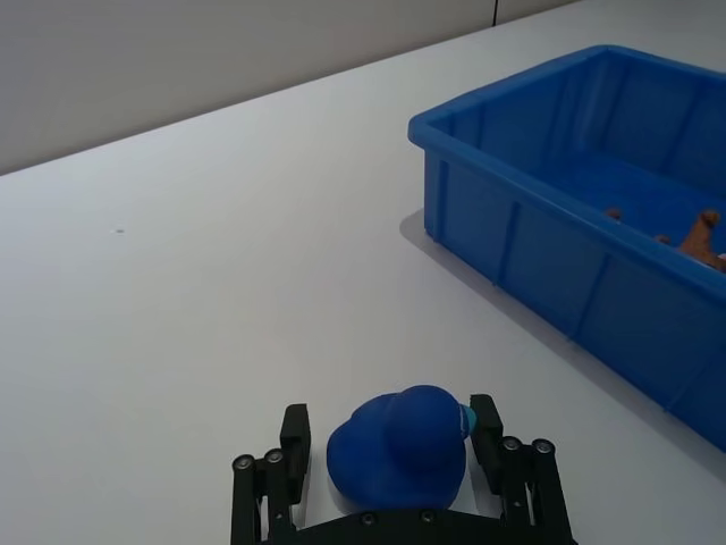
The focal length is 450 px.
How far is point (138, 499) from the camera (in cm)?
17.0
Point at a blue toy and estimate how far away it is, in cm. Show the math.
Location: (397, 457)
Opposite edges: (328, 447), (464, 447)
Size in the image = 464 - 328 = 136 px
Real size ~ 4.9 cm
Distance = focal length * real size / size in the image = 450 * 4.9 / 136 = 16.2 cm
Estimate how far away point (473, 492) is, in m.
0.17
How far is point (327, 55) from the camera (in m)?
0.48
